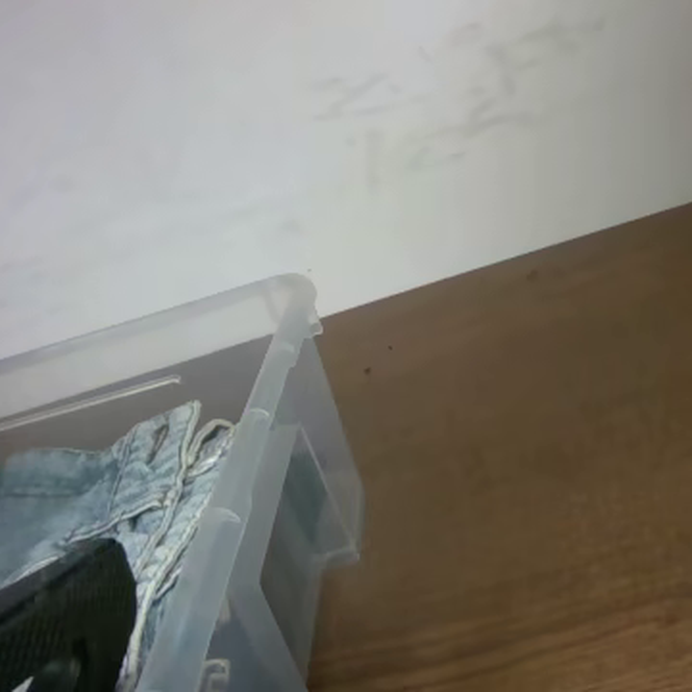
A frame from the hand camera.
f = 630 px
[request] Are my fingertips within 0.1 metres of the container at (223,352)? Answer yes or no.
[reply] No.
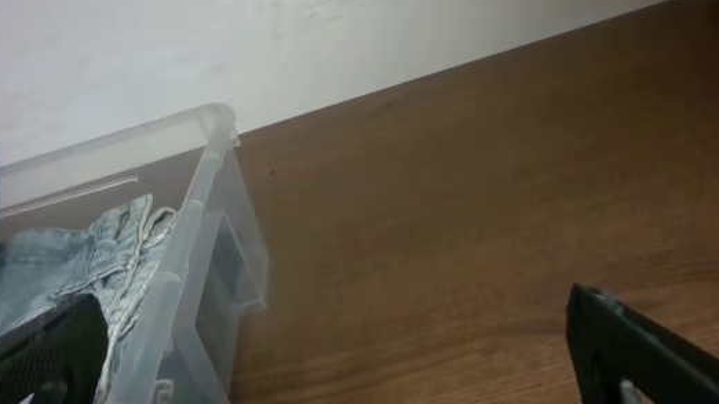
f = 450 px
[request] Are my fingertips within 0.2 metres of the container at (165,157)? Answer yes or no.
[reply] No.
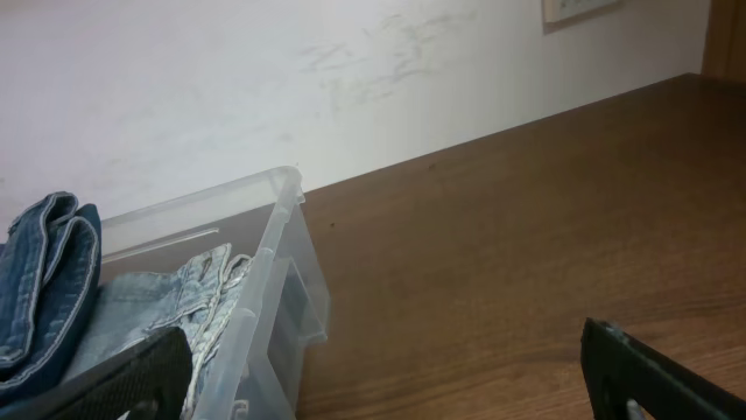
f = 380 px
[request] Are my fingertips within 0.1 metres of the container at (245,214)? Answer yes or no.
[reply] No.
